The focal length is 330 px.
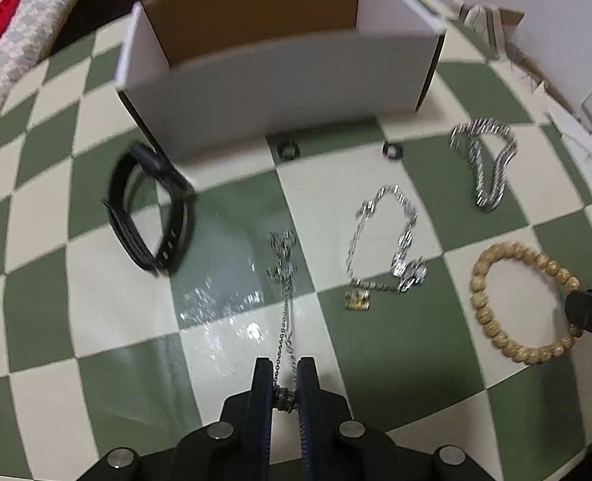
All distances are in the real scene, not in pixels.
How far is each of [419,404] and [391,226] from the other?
9.9 centimetres

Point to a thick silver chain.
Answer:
(484, 160)

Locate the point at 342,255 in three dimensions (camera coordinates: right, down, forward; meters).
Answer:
(0.025, 0.008, 0.175)

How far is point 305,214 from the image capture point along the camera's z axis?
184mm

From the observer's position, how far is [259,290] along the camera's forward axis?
0.169 metres

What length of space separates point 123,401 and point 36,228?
0.507 ft

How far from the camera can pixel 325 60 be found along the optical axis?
15.7 centimetres

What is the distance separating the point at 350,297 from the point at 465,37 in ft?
1.000

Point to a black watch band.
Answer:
(146, 207)

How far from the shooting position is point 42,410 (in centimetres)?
14.3

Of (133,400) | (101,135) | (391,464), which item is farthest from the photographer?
(101,135)

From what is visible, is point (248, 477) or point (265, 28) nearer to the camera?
point (248, 477)

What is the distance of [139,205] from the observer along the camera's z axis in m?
0.193

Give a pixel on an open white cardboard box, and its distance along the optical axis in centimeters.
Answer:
(279,96), 17.6 centimeters

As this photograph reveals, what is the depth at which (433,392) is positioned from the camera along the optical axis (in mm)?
146

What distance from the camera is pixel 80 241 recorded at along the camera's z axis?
0.186 meters

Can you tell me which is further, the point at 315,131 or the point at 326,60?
the point at 315,131

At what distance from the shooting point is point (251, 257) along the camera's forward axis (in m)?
0.176

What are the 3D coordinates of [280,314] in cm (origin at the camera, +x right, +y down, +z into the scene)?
(-0.8, 3.8, 16.4)

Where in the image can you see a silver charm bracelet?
(386,239)

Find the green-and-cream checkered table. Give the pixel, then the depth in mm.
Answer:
[94, 318], 166 mm

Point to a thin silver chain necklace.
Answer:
(285, 287)

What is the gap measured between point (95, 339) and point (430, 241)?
0.207 metres
